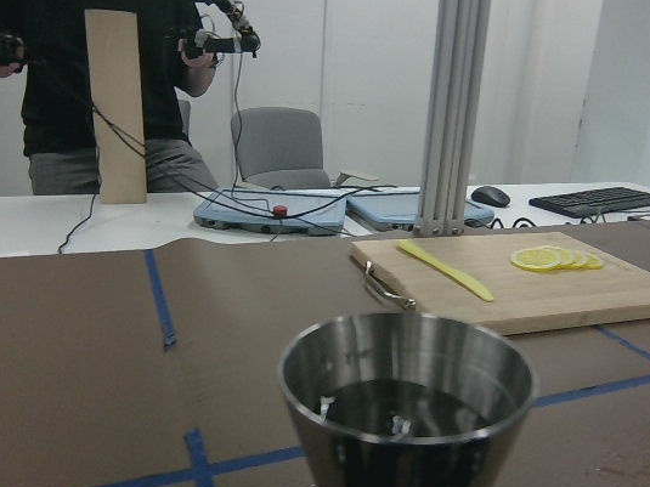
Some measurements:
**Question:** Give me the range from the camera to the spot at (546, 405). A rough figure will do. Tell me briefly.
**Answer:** From the lens, the spot at (546, 405) is about 42 cm away.

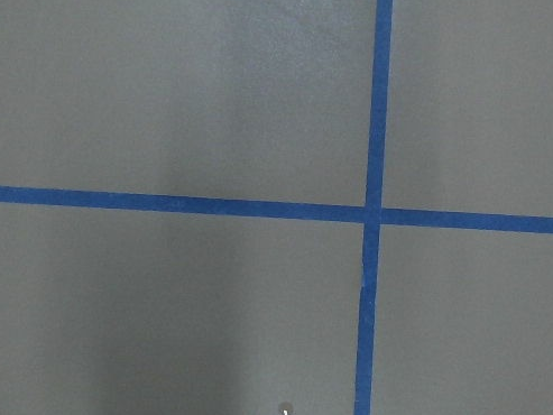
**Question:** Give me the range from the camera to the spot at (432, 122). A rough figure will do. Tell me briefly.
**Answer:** From the lens, the spot at (432, 122) is about 33 cm away.

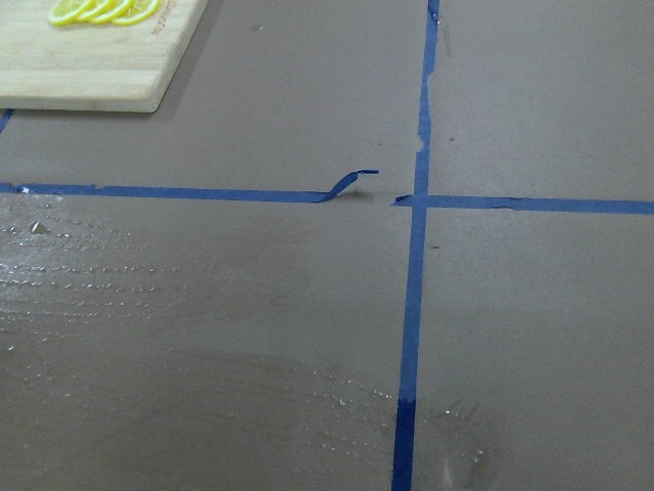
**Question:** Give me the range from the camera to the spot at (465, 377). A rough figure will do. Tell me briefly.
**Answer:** From the lens, the spot at (465, 377) is about 28 cm away.

